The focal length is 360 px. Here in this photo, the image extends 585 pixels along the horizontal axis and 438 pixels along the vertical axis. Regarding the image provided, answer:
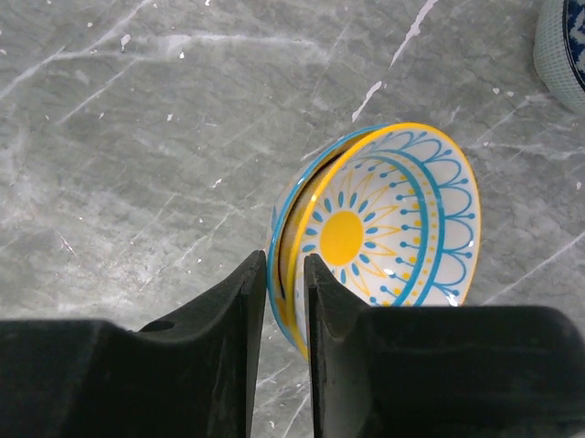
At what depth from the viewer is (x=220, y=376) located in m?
0.069

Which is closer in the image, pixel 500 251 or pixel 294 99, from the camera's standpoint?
pixel 294 99

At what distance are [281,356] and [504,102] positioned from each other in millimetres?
226

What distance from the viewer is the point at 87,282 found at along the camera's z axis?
0.712 feet

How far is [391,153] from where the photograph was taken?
0.175 m

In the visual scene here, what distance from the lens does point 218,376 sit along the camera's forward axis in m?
0.067

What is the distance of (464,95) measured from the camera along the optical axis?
234 mm

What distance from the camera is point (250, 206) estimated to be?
225mm

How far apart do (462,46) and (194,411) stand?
254 millimetres

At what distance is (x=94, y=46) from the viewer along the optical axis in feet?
0.663

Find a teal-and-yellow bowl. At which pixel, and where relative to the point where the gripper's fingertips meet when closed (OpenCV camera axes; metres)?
(384, 219), offset (0.050, -0.015, 0.051)

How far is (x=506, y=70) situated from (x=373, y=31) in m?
0.095

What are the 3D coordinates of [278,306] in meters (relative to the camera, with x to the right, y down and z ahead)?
(-0.008, 0.036, 0.144)

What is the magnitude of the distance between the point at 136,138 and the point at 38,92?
58mm

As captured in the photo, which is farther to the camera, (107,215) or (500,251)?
(500,251)

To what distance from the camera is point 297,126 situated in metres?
0.222

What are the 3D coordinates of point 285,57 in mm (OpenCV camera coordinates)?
(-8, -97, 216)
